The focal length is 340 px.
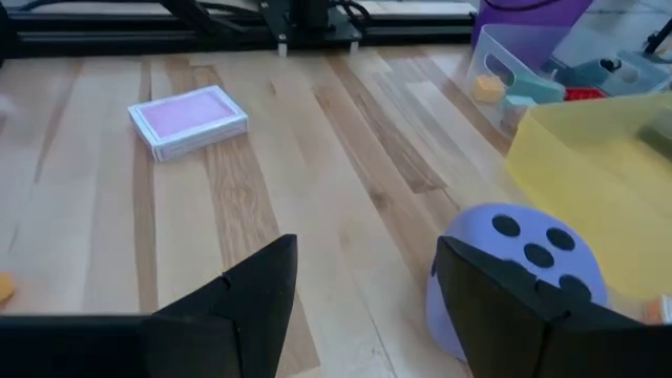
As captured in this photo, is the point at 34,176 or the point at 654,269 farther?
the point at 34,176

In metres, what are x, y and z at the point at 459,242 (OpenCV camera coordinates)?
(0.036, 0.015, 0.100)

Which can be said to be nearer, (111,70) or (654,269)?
(654,269)

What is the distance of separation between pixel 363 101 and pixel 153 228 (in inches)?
10.69

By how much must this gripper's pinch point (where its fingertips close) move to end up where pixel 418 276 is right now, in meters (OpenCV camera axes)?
(0.052, 0.048, 0.153)

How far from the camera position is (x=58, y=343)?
3.6 cm

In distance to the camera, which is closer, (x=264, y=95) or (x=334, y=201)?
(x=334, y=201)

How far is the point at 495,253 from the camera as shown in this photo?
0.617 feet

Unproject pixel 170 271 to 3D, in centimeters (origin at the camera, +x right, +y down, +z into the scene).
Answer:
(-11.5, 5.7, 23.7)

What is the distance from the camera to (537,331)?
0.061 metres

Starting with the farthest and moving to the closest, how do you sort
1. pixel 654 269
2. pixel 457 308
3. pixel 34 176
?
pixel 34 176 > pixel 654 269 > pixel 457 308

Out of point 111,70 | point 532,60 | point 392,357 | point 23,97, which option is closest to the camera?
point 392,357

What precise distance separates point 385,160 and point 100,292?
0.854 ft

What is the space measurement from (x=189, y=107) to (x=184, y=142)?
0.046 meters

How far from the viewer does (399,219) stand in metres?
0.299

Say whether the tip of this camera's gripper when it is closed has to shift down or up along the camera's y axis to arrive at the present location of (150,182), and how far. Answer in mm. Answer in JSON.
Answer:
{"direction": "up", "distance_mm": 25}

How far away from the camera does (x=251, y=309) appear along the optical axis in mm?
66

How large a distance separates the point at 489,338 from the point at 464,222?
144mm

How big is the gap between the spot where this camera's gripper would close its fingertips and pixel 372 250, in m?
0.168

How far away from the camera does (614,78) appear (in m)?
0.460

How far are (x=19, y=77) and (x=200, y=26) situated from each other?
19.5 centimetres

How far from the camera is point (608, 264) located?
0.277m

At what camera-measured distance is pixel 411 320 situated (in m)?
0.238

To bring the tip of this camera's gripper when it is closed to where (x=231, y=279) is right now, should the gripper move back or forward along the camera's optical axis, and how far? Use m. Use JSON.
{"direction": "back", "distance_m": 0.036}

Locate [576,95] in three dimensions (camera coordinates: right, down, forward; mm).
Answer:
(318, -125, 450)

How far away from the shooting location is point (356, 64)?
0.478 metres

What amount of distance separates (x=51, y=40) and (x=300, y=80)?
0.914 ft
